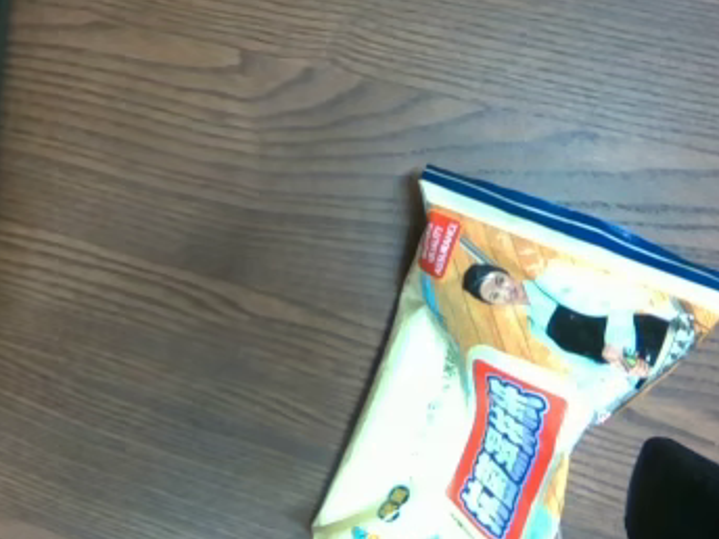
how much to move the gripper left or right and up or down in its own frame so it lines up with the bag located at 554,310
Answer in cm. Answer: 12.7 cm right, 8.5 cm down
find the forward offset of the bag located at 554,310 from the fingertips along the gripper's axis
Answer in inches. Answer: approx. 7.0 in
